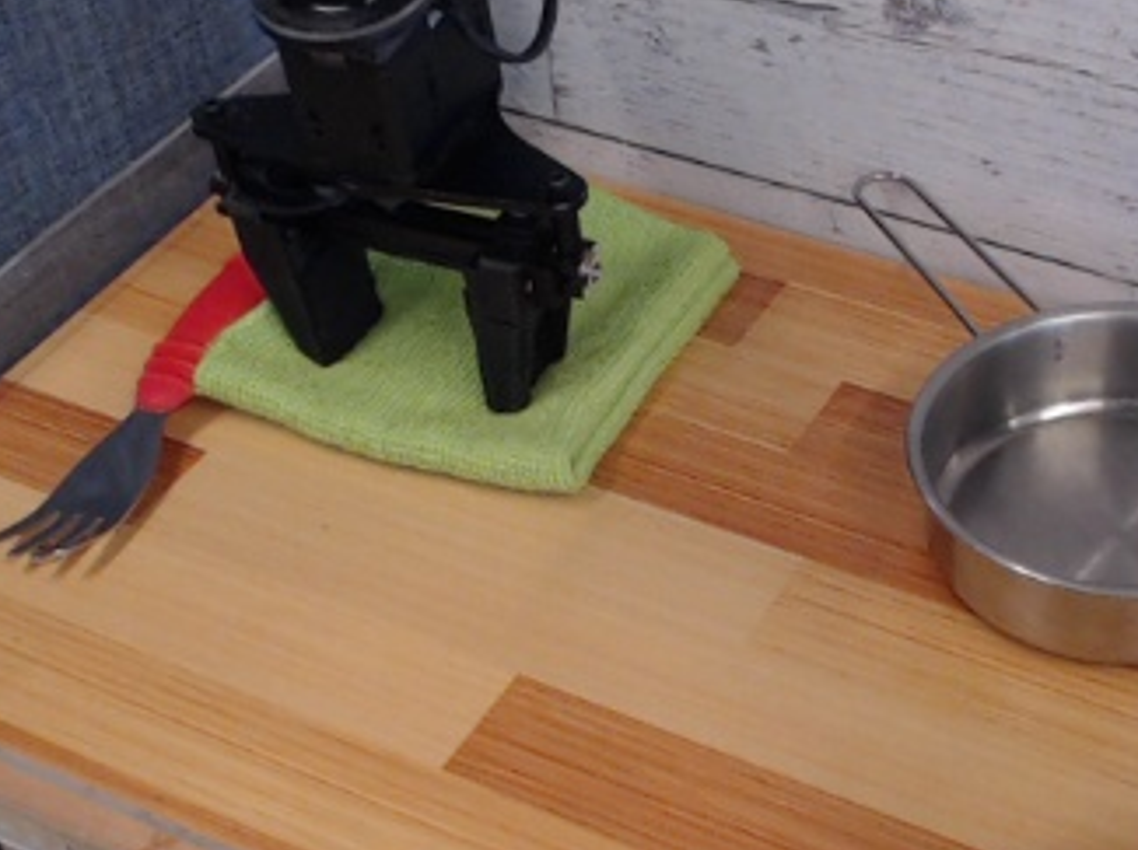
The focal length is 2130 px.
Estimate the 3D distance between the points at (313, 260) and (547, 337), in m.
0.061
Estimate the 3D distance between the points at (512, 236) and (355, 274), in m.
0.075
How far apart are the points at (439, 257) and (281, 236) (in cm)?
3.9
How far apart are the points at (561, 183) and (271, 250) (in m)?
0.079
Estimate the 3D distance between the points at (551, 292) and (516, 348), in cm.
1.6
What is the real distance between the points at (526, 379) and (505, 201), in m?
0.051
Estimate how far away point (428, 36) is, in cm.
46.9
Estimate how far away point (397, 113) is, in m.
0.466
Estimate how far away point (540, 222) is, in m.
0.489
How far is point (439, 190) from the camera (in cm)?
48.1
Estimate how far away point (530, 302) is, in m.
0.494
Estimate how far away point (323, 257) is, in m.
0.528
